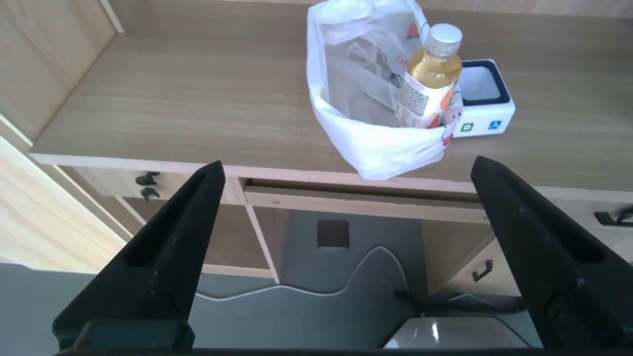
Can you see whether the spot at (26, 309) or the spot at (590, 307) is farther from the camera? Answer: The spot at (26, 309).
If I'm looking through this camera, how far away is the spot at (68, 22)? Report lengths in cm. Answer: 52.3 cm.
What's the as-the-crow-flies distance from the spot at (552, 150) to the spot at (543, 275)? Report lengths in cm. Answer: 48.7 cm.
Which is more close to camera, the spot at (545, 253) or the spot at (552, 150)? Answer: The spot at (545, 253).
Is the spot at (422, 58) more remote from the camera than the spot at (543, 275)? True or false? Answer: True.
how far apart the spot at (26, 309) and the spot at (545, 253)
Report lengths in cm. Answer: 133.6 cm.
